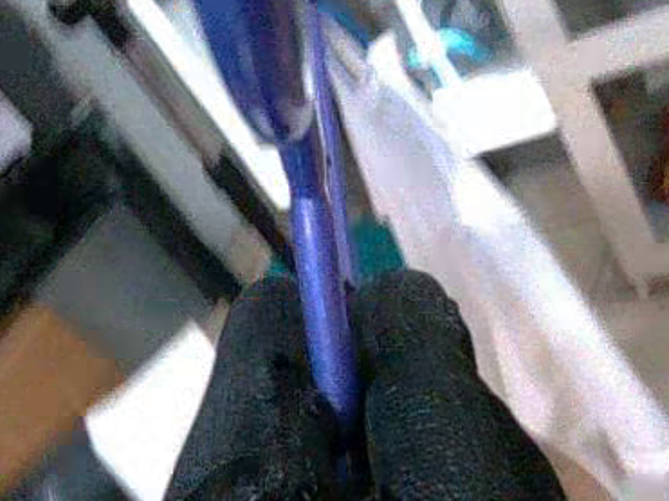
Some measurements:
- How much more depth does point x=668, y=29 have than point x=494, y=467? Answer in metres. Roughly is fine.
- about 0.86 m
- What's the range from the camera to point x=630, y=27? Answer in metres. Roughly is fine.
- about 0.94 m
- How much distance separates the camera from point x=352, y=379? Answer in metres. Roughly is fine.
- about 0.07 m
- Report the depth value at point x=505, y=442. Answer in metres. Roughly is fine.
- about 0.06 m
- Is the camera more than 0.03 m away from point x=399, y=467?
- yes
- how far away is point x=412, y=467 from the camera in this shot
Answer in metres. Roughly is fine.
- about 0.06 m
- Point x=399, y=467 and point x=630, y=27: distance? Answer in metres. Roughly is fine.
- about 1.00 m
